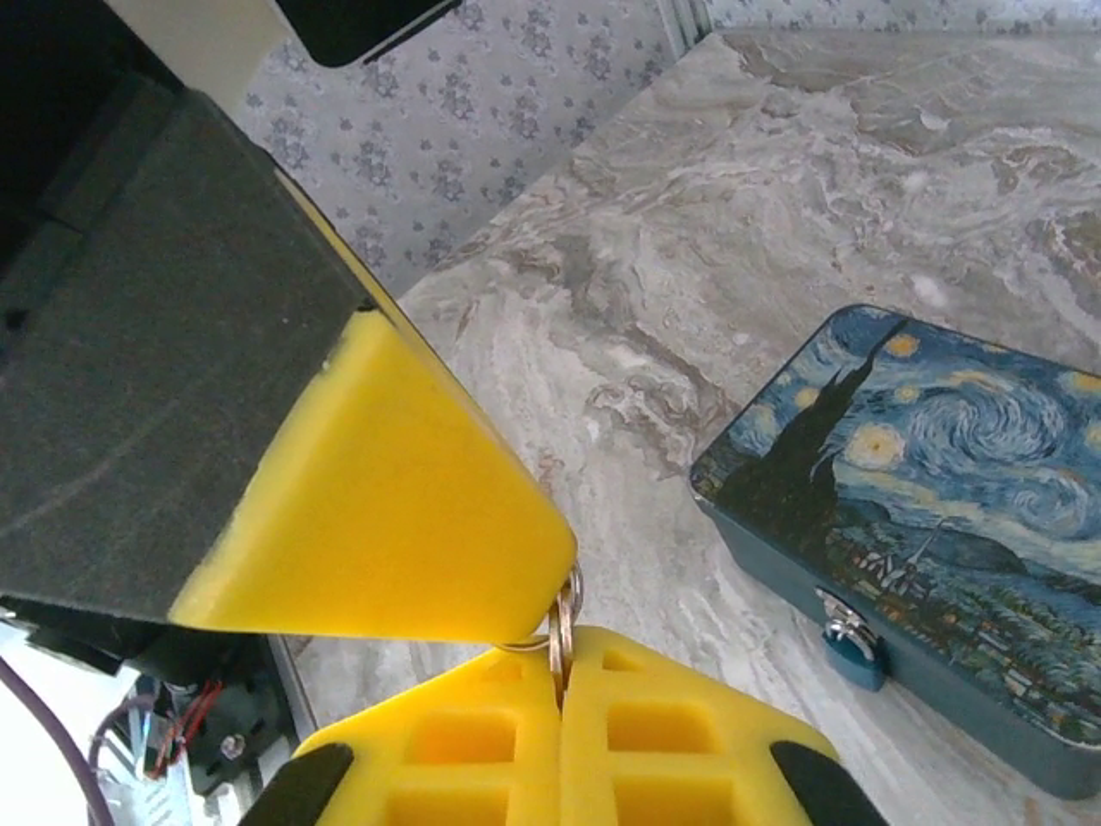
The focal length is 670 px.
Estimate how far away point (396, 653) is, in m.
0.41
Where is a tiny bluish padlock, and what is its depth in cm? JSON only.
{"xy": [850, 647], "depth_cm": 27.5}
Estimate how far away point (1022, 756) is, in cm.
22.9
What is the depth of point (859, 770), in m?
0.27
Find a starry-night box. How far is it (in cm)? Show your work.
Location: (938, 482)
Edge pixels: (863, 687), (1045, 359)
Span in pixels = sqrt((1045 - 863)**2 + (687 - 359)**2) = 375 px
Physical span ~ 15.3 cm
Depth = focal length * physical span / span in pixels = 670 * 15.3 / 375 = 27.3 cm
